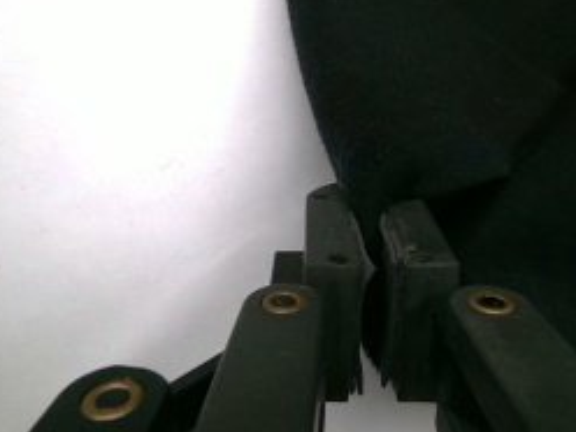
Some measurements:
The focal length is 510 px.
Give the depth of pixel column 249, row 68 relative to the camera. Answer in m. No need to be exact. 0.17
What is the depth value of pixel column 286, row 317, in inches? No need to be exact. 3
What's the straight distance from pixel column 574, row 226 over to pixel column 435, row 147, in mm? 40
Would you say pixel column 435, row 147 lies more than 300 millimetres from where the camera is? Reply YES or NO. NO
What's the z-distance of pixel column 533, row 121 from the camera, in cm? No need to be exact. 14
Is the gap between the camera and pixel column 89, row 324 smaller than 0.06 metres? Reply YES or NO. NO
